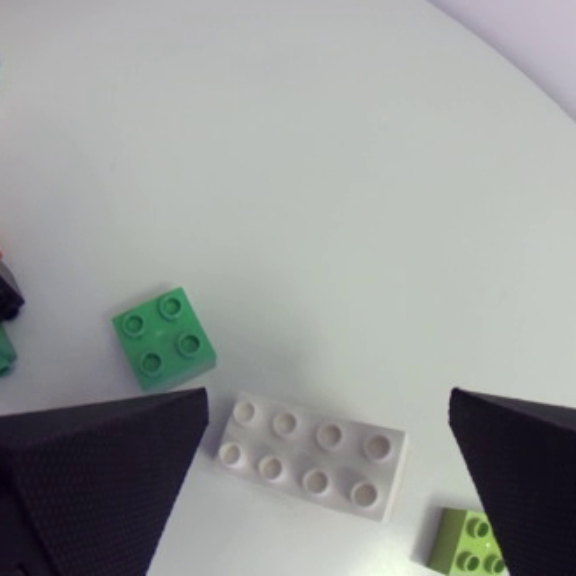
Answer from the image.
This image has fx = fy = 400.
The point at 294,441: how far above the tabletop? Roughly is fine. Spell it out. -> thirty-one millimetres
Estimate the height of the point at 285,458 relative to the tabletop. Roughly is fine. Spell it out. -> twenty-nine millimetres
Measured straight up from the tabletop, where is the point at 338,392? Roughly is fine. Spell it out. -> zero millimetres
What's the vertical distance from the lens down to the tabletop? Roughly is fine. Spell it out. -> one hundred sixty-six millimetres
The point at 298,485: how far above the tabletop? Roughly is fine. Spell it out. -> thirty-two millimetres
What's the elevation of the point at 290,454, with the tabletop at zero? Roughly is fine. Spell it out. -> thirty millimetres
